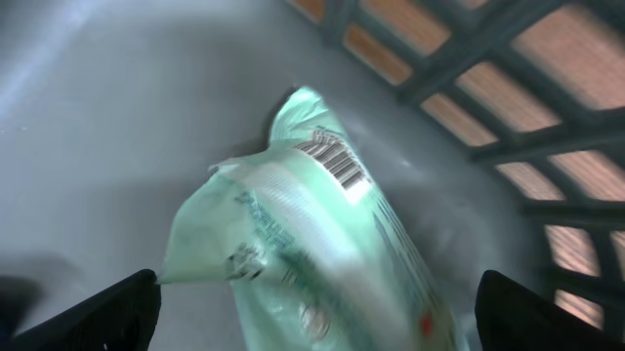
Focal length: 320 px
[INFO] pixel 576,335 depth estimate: 6.2 centimeters.
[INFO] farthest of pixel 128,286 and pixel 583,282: Pixel 583,282.
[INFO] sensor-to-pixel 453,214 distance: 16.3 centimeters.
